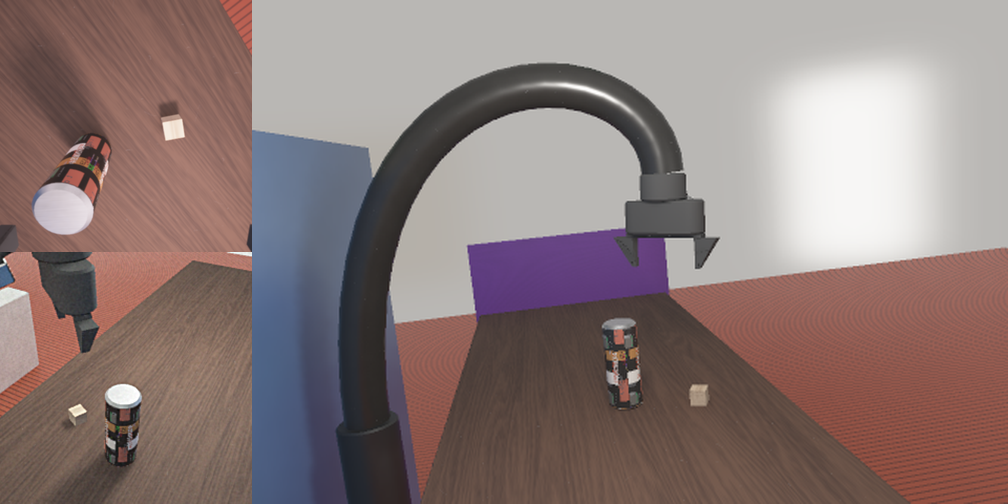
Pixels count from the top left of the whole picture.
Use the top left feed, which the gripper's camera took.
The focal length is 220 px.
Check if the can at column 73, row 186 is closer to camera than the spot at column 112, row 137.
Yes
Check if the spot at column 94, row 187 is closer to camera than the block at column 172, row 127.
Yes
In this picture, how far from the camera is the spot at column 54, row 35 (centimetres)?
27.2 cm
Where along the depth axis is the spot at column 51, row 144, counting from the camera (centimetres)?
31.7 cm
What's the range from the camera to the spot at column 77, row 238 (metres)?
0.365 m
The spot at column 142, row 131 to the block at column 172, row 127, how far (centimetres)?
4.7 cm
